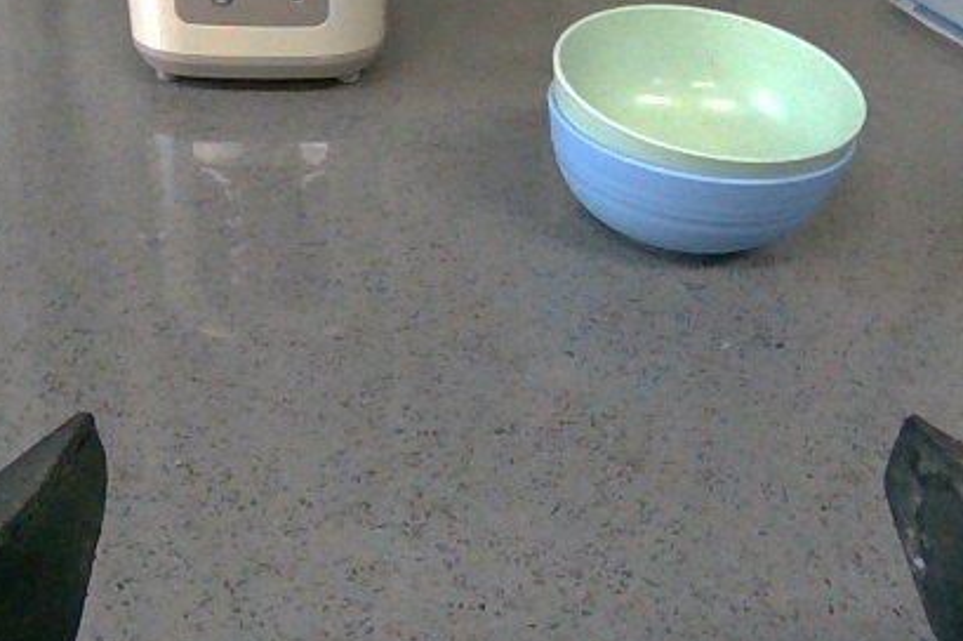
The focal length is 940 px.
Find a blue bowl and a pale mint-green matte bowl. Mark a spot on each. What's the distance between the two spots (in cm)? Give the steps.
Blue bowl: at (665, 208), depth: about 39.6 cm
Pale mint-green matte bowl: at (695, 90), depth: about 48.9 cm
Offset in the image plane: about 7.8 cm
Depth offset = 48.9 - 39.6 = 9.3 cm
Straight-line distance = sqrt(offset in the image plane^2 + depth offset^2) = sqrt(7.8^2 + 9.3^2) = 12.1 cm
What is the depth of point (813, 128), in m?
0.437
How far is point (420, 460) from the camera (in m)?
0.315
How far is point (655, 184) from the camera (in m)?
0.387
